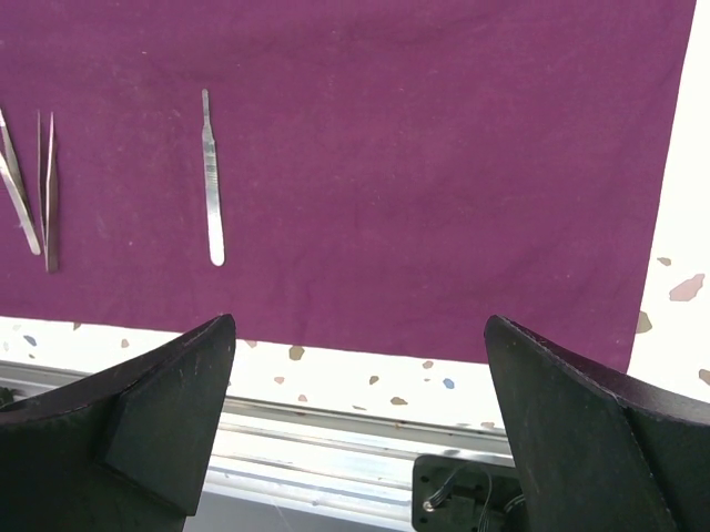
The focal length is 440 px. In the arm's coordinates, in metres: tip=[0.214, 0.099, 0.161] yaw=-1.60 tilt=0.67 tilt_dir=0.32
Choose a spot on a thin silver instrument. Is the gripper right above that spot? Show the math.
Thin silver instrument: pixel (215, 235)
Where the gripper would land: (420, 244)
Gap right in the picture ≈ -0.153 m
Gap up in the picture ≈ 0.000 m
Picture right, in the arm's axes = (cos(yaw), sin(yaw)) = (cos(-1.60), sin(-1.60)) = (-0.029, -1.000)
Picture up, in the arm's axes = (-sin(yaw), cos(yaw)) = (1.000, -0.029)
Move = gap right × picture right + gap up × picture up = -0.153 × (-0.029, -1.000) + 0.000 × (1.000, -0.029) = (0.004, 0.153) m
New position = tip + move = (0.214, 0.099) + (0.004, 0.153) = (0.218, 0.252) m
Distance to move = √(0.004² + 0.153²) = 0.153 m
Lined up (within 0.02 m)? 0.153 ≥ 0.02, so no
